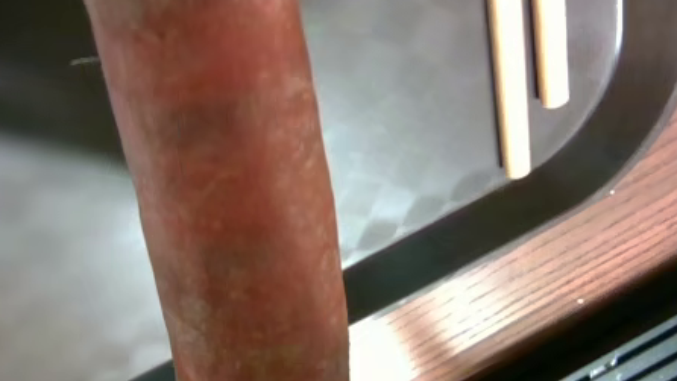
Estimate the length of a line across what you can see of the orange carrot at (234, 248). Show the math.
Real span ≈ 2.8 cm
Endpoints: (153, 263), (335, 231)
Span in pixels = sqrt((335 - 153)^2 + (263 - 231)^2) = 185 px
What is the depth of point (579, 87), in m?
0.153
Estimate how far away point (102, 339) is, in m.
0.161
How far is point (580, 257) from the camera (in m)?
0.198
